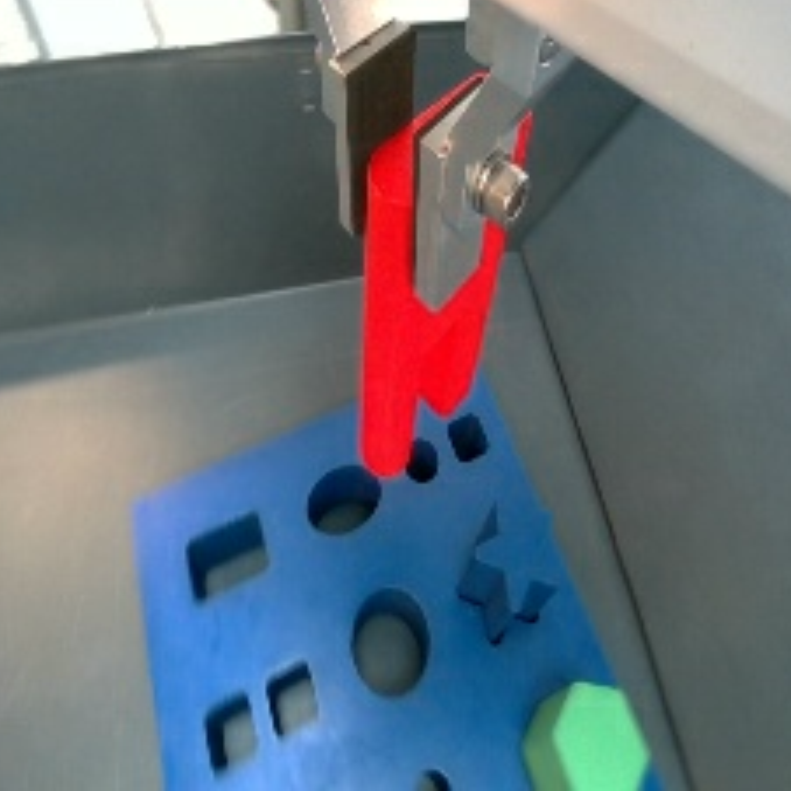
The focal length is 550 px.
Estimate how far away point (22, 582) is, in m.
0.35
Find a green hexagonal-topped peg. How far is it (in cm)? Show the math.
Location: (586, 736)
Edge pixels: (526, 736), (642, 736)
Size in the image = 642 - 526 = 116 px
Actual size ≈ 5.3 cm
Distance from the camera = focal length * actual size / size in the image = 550 * 5.3 / 116 = 25.1 cm
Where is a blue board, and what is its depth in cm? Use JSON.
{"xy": [246, 600], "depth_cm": 30.1}
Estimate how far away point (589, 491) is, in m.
0.39
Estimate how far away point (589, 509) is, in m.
0.39
